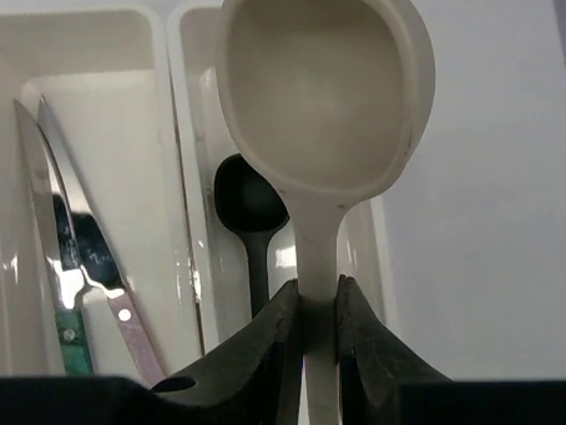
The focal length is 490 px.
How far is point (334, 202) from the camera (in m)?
0.123
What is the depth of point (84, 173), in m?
0.282
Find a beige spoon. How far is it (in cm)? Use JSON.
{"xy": [324, 64], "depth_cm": 11.7}
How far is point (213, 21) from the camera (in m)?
0.253
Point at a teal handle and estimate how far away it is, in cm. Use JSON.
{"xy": [77, 360], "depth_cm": 26.7}
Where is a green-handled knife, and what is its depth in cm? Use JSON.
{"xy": [55, 227], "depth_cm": 27.3}
